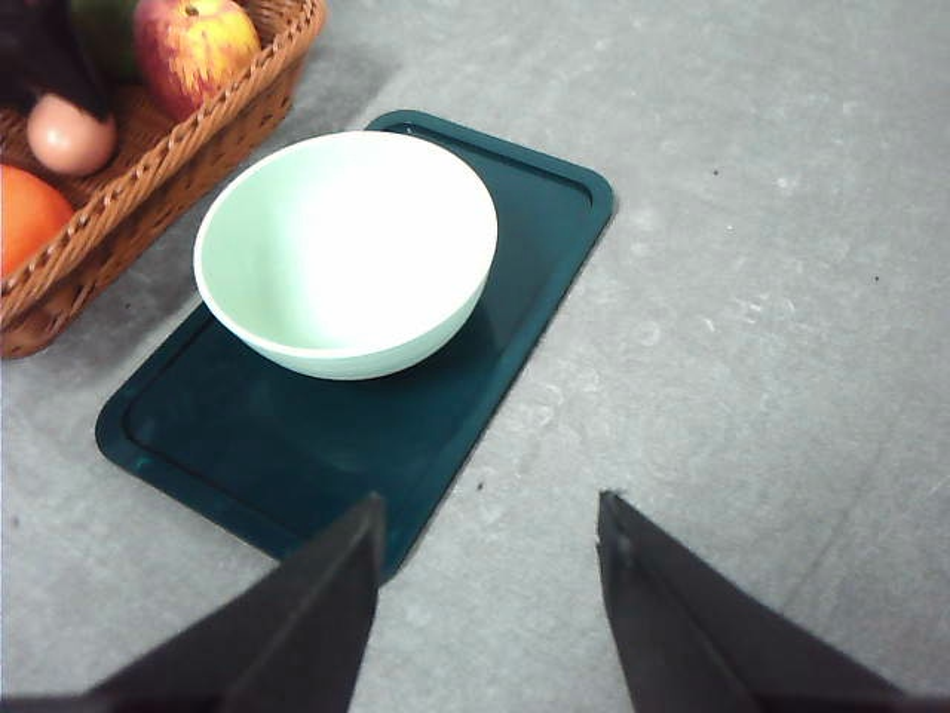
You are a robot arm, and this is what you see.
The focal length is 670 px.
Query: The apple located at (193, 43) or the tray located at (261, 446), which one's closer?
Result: The tray is closer to the camera.
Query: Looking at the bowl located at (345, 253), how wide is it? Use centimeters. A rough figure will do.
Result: roughly 13 cm
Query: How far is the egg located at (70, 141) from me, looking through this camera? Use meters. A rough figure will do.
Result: Depth: 0.38 m.
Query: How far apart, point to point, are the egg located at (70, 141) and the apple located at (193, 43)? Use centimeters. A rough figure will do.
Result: 9 cm
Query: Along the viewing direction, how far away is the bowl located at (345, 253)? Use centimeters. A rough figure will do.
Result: Looks like 35 cm.
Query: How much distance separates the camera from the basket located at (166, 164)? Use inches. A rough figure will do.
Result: Roughly 13 in.
